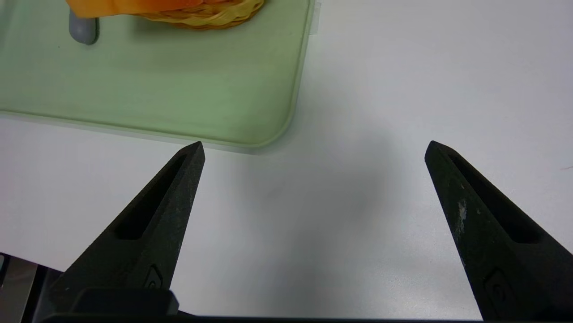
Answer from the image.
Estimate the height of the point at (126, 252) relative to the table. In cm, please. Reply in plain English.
It's 17.0 cm up.
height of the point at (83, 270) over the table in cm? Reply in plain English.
It's 17.6 cm up.
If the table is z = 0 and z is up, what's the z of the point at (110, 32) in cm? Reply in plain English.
It's 0.0 cm up.
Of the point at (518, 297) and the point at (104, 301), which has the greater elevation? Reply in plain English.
It's the point at (104, 301).
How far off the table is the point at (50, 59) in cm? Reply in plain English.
Its height is 0.0 cm.
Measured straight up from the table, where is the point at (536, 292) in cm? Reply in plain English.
It's 15.3 cm up.
